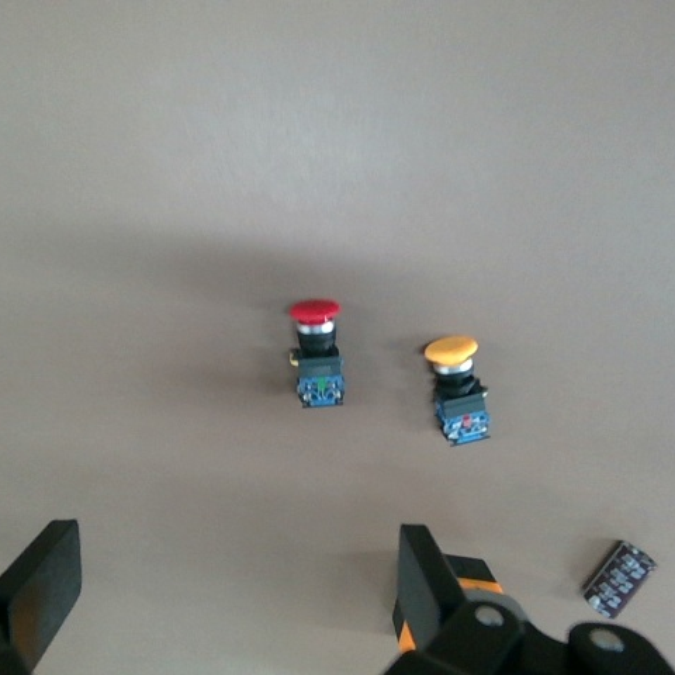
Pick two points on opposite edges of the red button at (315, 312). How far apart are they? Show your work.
True span ≈ 3.5 cm
Endpoints: (290, 312), (338, 312)
Apparent span = 338 - 290 = 48 px
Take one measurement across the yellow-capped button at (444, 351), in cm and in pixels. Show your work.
True span ≈ 3.8 cm
Endpoints: (425, 354), (476, 348)
Apparent span = √((476 - 425)² + (354 - 348)²) = 51 px
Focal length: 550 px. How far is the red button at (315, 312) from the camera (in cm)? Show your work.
Distance = focal length · true span / apparent span = 550 · 3.5 / 48 = 40.1 cm
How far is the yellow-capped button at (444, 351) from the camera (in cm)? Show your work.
Distance = focal length · true span / apparent span = 550 · 3.8 / 51 = 41.0 cm
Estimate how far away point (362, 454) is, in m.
0.454
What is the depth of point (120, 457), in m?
0.457
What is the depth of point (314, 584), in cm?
48.7
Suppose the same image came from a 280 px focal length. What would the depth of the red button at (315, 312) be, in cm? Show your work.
Distance = focal length · true span / apparent span = 280 · 3.5 / 48 = 20.4 cm
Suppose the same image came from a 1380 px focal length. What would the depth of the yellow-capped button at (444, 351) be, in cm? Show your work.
Distance = focal length · true span / apparent span = 1380 · 3.8 / 51 = 102.8 cm
